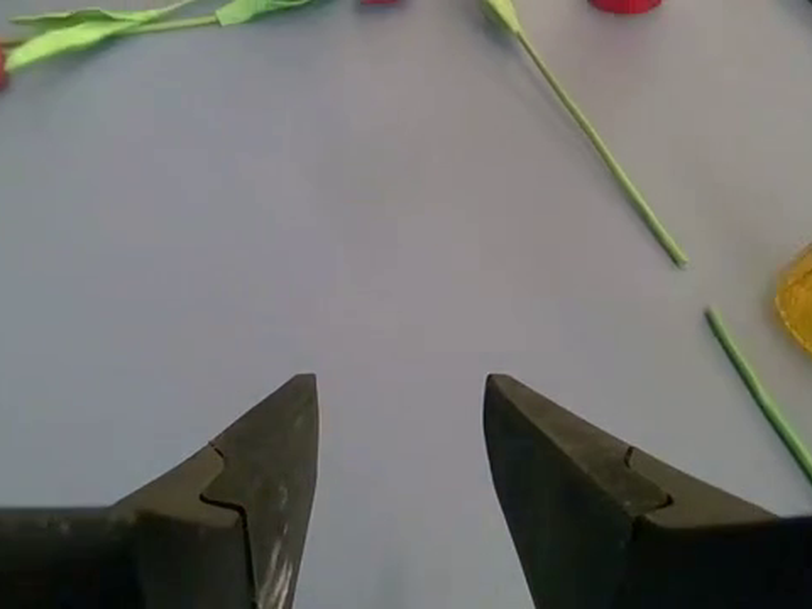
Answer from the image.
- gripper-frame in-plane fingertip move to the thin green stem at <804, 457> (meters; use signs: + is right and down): (0.168, 0.075)
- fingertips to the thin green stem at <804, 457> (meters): 0.202
